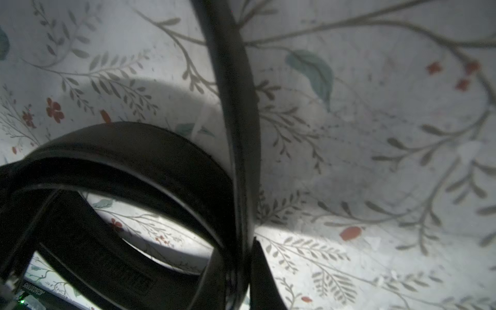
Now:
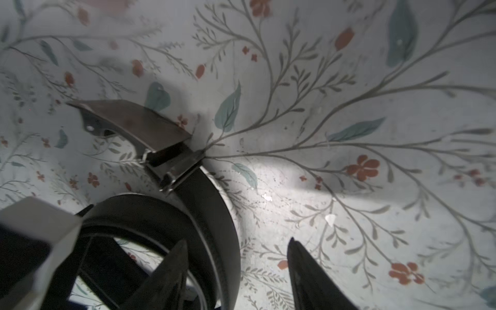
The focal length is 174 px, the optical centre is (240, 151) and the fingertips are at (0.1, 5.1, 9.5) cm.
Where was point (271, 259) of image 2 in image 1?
[331, 226]
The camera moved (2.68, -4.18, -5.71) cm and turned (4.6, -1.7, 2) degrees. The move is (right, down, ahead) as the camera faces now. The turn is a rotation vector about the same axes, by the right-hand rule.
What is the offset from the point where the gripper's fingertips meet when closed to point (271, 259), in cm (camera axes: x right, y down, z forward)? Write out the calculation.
Match in image 1: (331, 226)
Lens distortion: small
With the camera's turn undone = (331, 226) rotated by (-4.6, 1.7, -2) degrees = (344, 241)
Shift in x = 344 - 271 = 73 px
Pixels from centre = 344 - 240 = 104 px
Depth = (focal length × move right - pixels from centre × move ahead) / shift = (174 × 2.68 - 104 × (-5.71)) / 73 = (466.32 - (-593.84)) / 73 = 1060.16 / 73 = 14.5 cm
Right of the camera ≈ 2.6 cm
Down from the camera ≈ 8.4 cm
From the fingertips = (right, down, depth) - fingertips = (2.6, 8.4, 14.5) - (0.1, 5.1, 9.5) = (2.5, 3.3, 5.0) cm
Between the fingers? no
